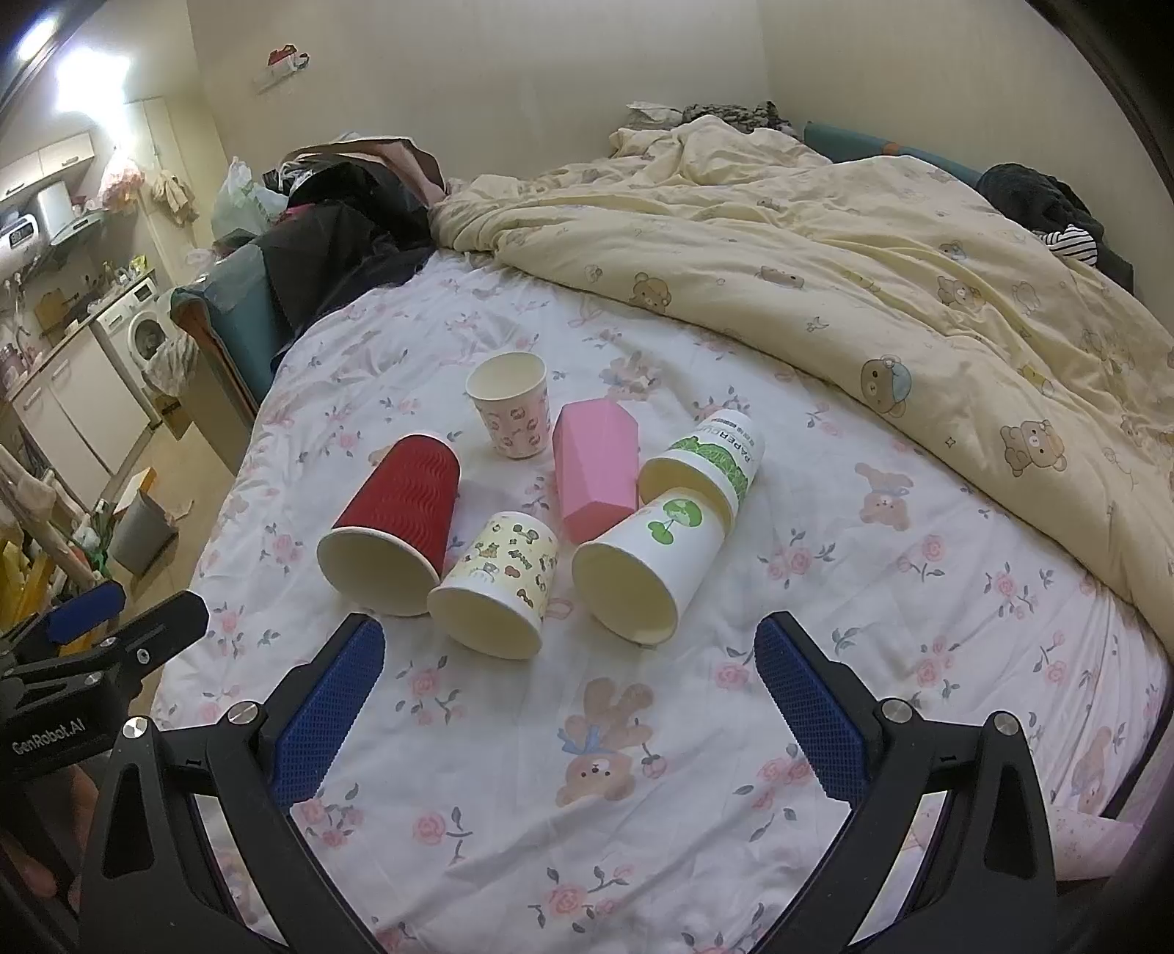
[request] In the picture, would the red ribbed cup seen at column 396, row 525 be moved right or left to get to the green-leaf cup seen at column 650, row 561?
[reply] right
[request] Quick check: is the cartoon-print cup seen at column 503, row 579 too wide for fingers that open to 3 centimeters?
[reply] yes
